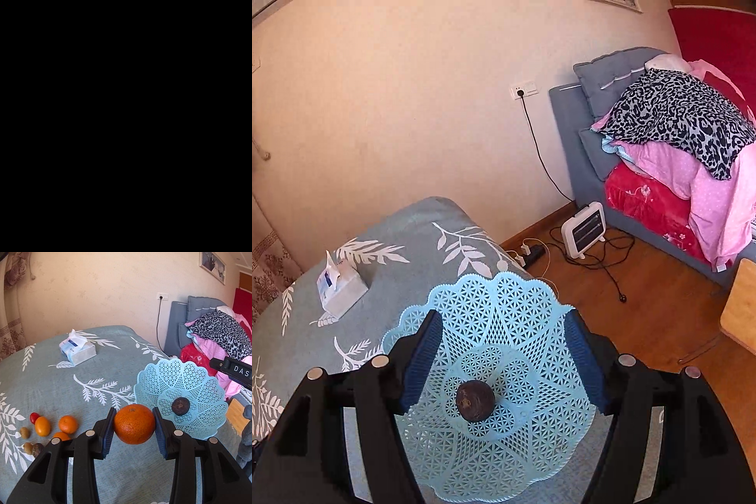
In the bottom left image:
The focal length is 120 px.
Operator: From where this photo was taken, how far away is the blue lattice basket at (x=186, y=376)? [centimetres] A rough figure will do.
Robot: about 29 centimetres
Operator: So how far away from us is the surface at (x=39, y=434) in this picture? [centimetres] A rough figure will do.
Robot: about 18 centimetres
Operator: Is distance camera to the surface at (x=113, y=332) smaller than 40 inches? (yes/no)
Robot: yes
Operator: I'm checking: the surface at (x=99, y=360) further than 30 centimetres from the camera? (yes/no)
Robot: yes
